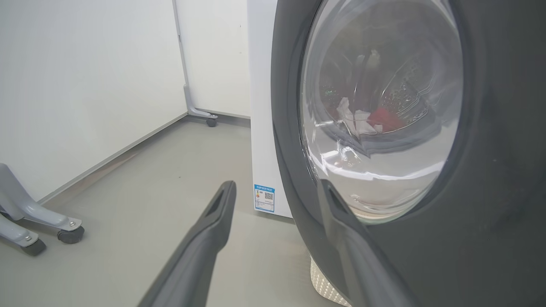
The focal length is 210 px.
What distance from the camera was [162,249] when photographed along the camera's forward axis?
0.478 m

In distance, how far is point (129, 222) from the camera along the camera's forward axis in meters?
0.507

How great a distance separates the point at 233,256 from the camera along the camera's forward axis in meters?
0.512

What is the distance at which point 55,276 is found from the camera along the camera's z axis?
0.380m

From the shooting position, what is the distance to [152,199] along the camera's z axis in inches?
22.65

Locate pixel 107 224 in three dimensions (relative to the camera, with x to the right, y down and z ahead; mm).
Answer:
(-402, 151, 489)

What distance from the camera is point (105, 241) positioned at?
0.457 meters

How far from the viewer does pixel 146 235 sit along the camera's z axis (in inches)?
19.48

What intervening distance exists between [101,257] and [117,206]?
5.59 inches

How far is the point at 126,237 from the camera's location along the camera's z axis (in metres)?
0.479

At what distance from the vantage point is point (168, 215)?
551mm

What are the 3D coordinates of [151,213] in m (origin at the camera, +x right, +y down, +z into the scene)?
(-0.321, 0.136, 0.541)

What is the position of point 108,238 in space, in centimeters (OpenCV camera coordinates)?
(-37.9, 17.6, 46.6)
